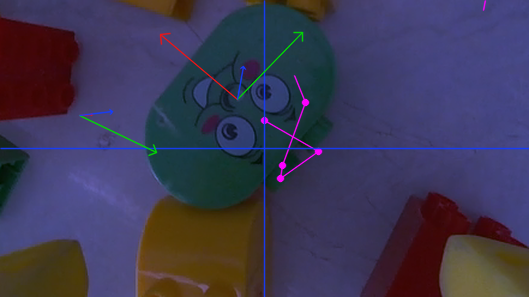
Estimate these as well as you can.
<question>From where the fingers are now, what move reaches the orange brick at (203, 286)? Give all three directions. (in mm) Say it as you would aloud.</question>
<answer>Fifteen millimetres left, thirty-one millimetres down, twenty millimetres forward</answer>
